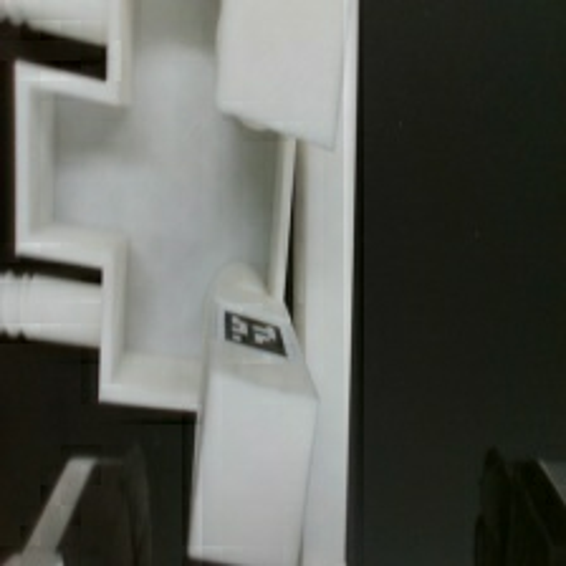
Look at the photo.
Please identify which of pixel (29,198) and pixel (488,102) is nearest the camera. pixel (29,198)
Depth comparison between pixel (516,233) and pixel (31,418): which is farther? pixel (516,233)
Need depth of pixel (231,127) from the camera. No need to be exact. about 0.18 m
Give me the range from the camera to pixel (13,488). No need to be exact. about 0.18 m
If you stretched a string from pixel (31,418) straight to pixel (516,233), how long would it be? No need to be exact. about 0.24 m
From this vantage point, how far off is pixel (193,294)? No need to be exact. about 0.19 m
